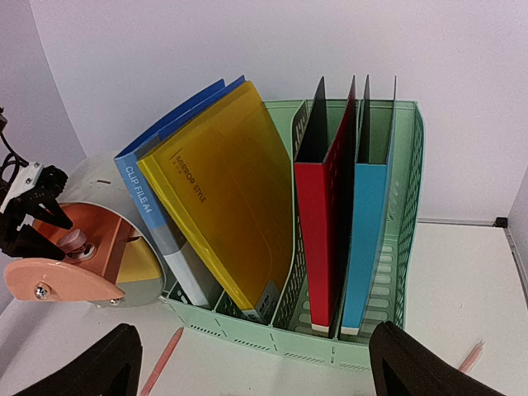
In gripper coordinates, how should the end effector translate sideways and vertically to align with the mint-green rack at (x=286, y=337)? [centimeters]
right: 3.8 cm / down: 20.6 cm

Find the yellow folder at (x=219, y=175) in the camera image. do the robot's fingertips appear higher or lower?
lower

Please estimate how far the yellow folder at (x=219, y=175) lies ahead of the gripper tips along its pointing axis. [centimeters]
~22.5 cm

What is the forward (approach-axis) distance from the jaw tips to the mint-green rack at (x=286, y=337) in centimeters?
~14.9 cm

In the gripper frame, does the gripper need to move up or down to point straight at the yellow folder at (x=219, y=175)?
down

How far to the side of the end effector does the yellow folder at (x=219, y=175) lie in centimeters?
left: 3.9 cm

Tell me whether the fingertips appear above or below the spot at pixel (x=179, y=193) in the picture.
below

